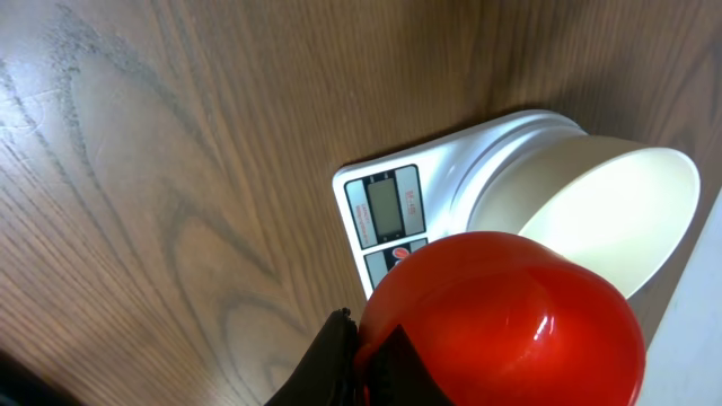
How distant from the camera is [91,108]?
20.1 cm

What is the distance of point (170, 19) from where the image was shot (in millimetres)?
192

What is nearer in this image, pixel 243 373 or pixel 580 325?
pixel 580 325

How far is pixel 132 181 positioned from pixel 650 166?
34.0 cm

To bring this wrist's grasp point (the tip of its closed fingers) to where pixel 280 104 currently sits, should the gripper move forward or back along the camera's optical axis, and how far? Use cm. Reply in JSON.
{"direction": "forward", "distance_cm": 13.7}

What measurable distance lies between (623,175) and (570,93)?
0.257ft

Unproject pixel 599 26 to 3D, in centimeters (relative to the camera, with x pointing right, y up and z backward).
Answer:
(17.8, 13.4, -27.4)

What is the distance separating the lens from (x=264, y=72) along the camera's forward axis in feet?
0.720

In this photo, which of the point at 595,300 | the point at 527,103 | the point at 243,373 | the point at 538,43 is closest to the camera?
the point at 595,300

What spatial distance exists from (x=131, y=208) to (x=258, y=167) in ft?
0.281

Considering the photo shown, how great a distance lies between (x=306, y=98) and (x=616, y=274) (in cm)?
28.6

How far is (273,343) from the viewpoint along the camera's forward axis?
347 millimetres

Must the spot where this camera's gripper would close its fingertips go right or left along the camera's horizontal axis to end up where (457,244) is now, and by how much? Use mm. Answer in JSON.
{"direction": "right", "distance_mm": 25}

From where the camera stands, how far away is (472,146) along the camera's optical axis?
270mm

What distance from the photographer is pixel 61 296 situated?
254mm

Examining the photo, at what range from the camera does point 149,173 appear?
0.229 metres

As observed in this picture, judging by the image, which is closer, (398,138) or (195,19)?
(195,19)

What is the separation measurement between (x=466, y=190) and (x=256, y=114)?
16.0cm

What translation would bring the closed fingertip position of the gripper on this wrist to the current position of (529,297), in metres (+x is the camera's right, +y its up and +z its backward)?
(0.047, 0.008, -0.006)

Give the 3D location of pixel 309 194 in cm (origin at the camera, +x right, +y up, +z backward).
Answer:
(-4.1, 0.7, -27.4)

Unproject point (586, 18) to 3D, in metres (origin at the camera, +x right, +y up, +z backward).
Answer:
(0.163, 0.136, -0.267)

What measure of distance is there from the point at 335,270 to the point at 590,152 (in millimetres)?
211

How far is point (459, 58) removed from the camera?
25.3 cm

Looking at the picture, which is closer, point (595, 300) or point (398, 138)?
point (595, 300)

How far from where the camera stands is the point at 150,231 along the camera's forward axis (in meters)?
0.250

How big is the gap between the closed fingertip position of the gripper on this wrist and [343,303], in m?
0.260

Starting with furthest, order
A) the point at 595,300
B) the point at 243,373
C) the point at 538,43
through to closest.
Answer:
the point at 243,373 → the point at 538,43 → the point at 595,300
